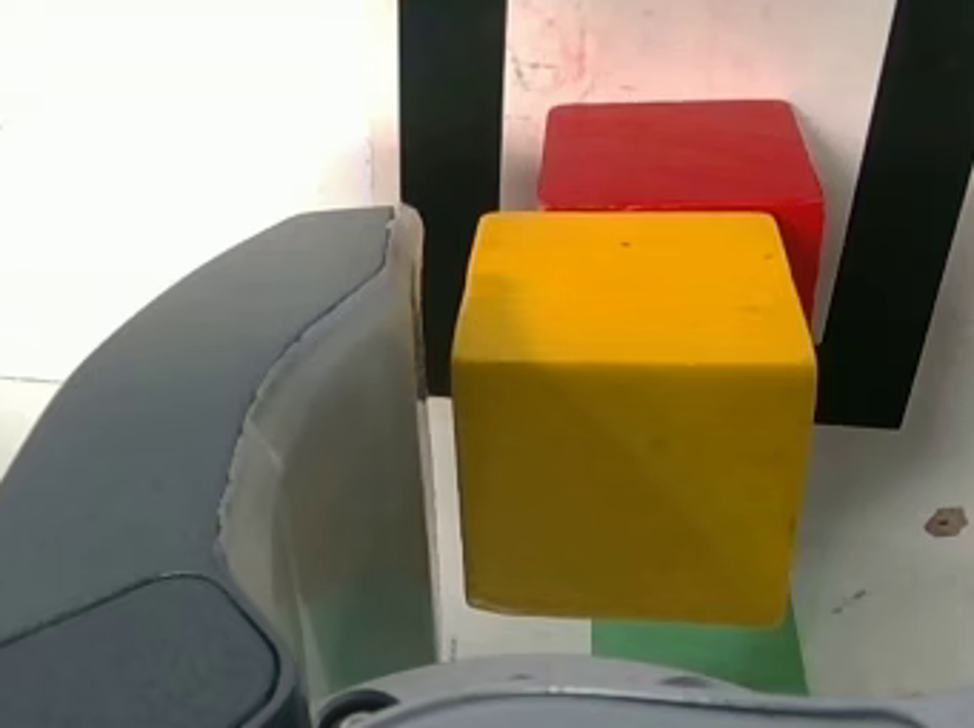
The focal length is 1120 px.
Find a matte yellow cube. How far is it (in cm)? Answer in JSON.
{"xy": [632, 355], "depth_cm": 12.5}
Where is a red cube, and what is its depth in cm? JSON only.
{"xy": [641, 155], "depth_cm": 17.1}
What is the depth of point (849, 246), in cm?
19.7
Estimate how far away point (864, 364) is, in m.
0.21
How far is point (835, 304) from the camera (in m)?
0.20
